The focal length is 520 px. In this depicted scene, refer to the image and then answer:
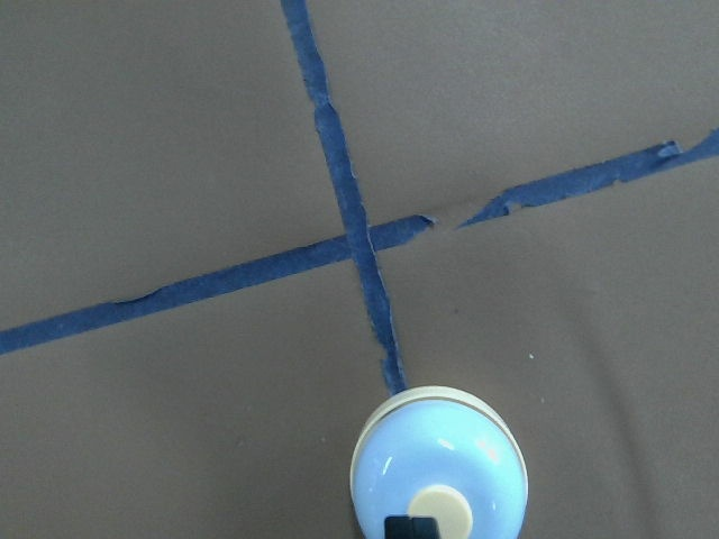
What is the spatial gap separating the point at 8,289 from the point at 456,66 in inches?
8.46

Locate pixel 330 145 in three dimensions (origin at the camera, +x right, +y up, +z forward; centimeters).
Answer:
(-1.2, 5.0, 21.3)

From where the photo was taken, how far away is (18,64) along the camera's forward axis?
23.3cm

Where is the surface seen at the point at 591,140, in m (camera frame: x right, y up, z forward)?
(0.089, 0.049, 0.200)

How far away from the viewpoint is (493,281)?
0.663ft

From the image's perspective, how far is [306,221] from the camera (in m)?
0.213

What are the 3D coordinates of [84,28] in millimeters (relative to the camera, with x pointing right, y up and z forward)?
(-123, 106, 230)

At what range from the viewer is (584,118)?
0.658 ft

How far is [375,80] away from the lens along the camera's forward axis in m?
0.212

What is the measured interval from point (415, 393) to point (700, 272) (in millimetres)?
115

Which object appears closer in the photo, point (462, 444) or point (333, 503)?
point (462, 444)

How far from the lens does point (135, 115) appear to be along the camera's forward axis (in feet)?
0.737

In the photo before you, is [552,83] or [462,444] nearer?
[462,444]

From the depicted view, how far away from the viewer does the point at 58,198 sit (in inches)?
8.97

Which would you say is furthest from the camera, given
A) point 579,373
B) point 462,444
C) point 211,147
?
point 211,147

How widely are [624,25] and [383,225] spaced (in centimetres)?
12.1

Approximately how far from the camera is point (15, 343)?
22.7cm

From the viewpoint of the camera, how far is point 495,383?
0.657 feet

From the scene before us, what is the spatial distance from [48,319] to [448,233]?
17.5 centimetres

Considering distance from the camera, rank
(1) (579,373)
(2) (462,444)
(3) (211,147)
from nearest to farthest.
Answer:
1. (2) (462,444)
2. (1) (579,373)
3. (3) (211,147)

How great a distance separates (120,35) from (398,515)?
0.735 feet

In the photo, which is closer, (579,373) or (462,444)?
(462,444)

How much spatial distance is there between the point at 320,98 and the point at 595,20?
0.112m
